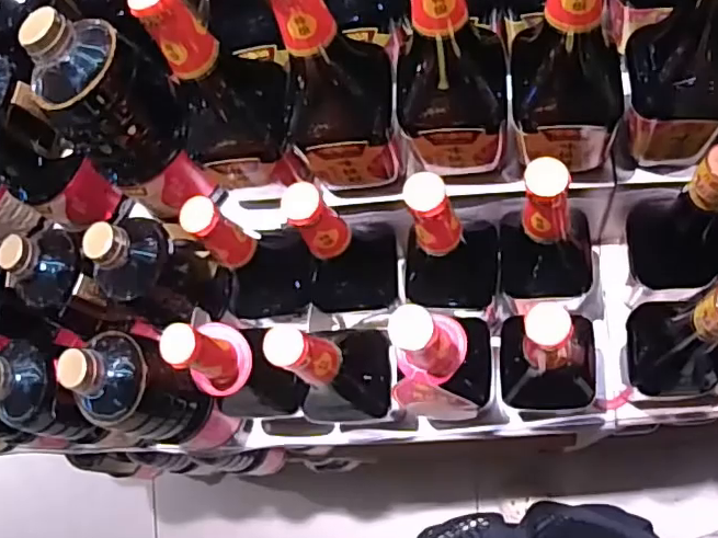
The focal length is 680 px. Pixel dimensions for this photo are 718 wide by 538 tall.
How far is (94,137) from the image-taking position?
20.44 inches

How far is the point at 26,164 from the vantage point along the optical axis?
1.818ft

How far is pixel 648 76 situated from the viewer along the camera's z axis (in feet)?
1.489

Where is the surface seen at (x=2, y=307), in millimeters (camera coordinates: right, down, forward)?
(-375, 30, 637)

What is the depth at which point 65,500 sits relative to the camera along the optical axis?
1.705 m

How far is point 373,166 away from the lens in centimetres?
56.3

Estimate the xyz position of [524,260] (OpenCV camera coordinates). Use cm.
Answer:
(15.1, -0.9, 61.1)

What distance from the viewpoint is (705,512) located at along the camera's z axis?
1.246 meters

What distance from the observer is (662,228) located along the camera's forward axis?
520mm

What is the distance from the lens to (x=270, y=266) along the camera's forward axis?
64.5 cm

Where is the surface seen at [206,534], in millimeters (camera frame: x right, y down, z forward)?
(-396, 633, 1554)

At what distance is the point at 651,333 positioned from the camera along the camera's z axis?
1.699ft
